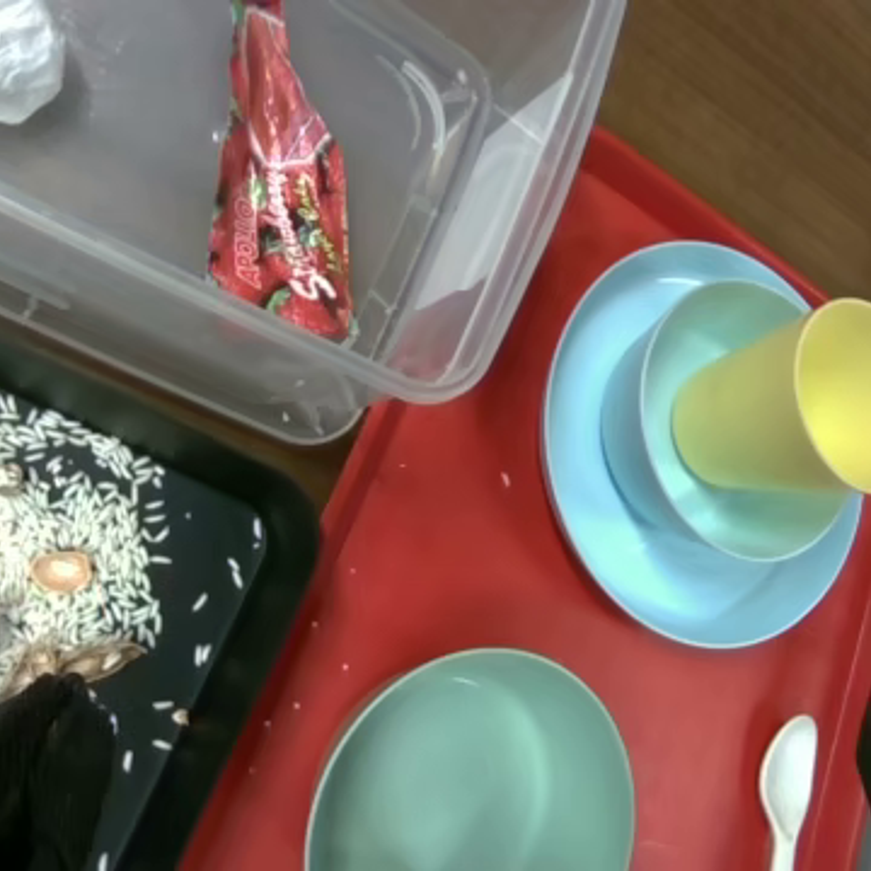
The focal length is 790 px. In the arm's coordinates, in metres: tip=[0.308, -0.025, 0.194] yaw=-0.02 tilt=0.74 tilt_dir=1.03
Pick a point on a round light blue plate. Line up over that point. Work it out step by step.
Round light blue plate: at (712, 601)
Going straight down, the gripper lands at: (238, 617)
Offset right in the picture ≈ 0.212 m
Offset up in the picture ≈ 0.004 m
Picture right, in the arm's axes = (cos(yaw), sin(yaw)) = (cos(-0.02), sin(-0.02)) = (1.000, -0.020)
Picture up, in the arm's axes = (-sin(yaw), cos(yaw)) = (0.020, 1.000)
Move = offset right × picture right + offset up × picture up = 0.212 × (1.000, -0.020) + 0.004 × (0.020, 1.000) = (0.212, 0.000) m
Goal = tip + move = (0.308, -0.025) + (0.212, 0.000) = (0.520, -0.025) m
Length of the move = √(0.212² + 0.000²) = 0.212 m
Lined up already (within 0.02 m)? 0.212 ≥ 0.02, so no
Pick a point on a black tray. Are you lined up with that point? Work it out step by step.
Black tray: at (228, 494)
Going straight down, the gripper lands at: (238, 617)
Offset right in the picture ≈ -0.007 m
Offset up in the picture ≈ 0.043 m
Picture right, in the arm's axes = (cos(yaw), sin(yaw)) = (cos(-0.02), sin(-0.02)) = (1.000, -0.020)
Picture up, in the arm's axes = (-sin(yaw), cos(yaw)) = (0.020, 1.000)
Move = offset right × picture right + offset up × picture up = -0.007 × (1.000, -0.020) + 0.043 × (0.020, 1.000) = (-0.006, 0.043) m
Goal = tip + move = (0.308, -0.025) + (-0.006, 0.043) = (0.302, 0.018) m
Length of the move = √((-0.006)² + 0.043²) = 0.043 m
Lined up (within 0.02 m)? 0.043 ≥ 0.02, so no
